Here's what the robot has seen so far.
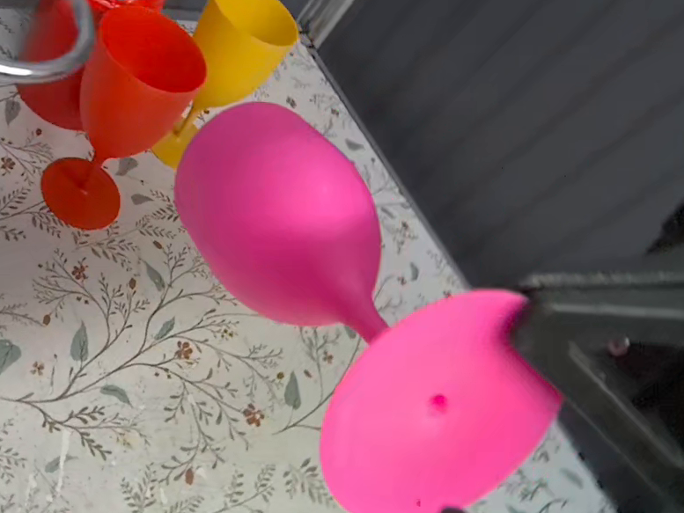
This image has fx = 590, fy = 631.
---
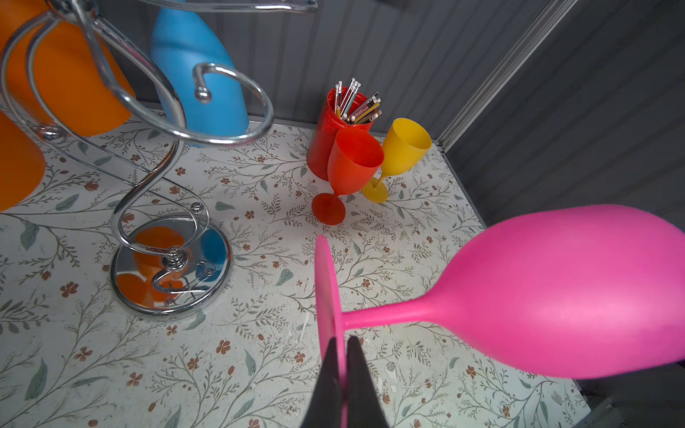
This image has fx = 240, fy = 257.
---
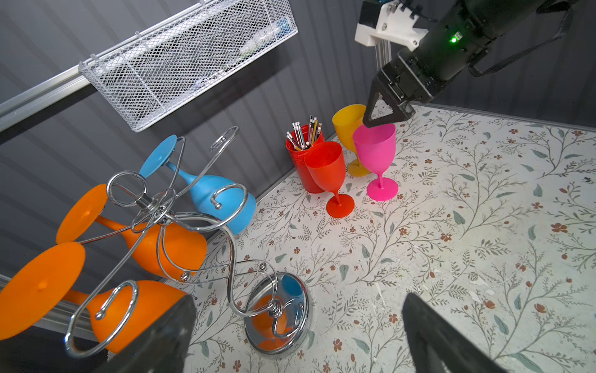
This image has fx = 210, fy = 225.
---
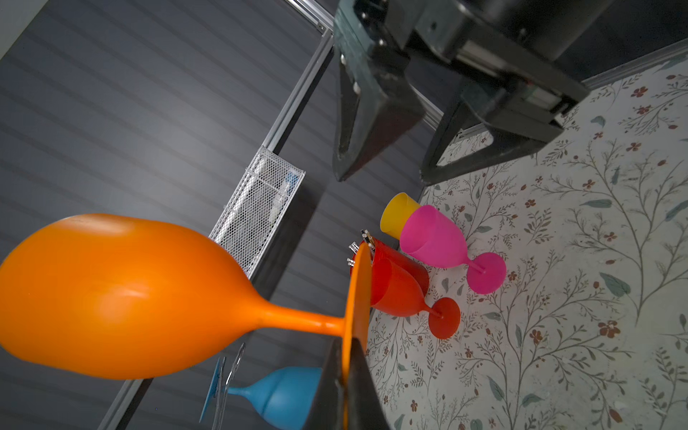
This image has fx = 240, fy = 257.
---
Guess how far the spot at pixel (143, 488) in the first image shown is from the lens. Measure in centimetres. The depth is 40.8cm.
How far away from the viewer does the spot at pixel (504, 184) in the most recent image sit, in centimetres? 49.4cm.
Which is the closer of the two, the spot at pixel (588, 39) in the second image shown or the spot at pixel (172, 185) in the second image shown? That would be the spot at pixel (172, 185) in the second image shown.
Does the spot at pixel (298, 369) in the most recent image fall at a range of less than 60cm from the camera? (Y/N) Y
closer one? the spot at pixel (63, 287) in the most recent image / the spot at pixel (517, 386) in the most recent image I'd say the spot at pixel (63, 287) in the most recent image.
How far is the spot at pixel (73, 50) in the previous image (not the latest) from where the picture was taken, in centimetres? 38.3cm or so.
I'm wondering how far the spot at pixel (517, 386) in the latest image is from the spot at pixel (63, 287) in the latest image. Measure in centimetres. I'd say 45.2cm.
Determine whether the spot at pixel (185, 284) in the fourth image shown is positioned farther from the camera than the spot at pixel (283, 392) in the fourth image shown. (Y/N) N
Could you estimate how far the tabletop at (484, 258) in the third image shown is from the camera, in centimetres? 36.3cm.
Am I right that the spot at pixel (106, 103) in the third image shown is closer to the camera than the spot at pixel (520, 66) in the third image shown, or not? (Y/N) Y
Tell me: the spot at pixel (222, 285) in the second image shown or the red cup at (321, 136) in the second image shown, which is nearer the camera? The spot at pixel (222, 285) in the second image shown, I think.
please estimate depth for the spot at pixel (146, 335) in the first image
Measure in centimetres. Maybe 46.8cm.
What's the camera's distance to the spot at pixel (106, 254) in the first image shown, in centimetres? 48.0cm.
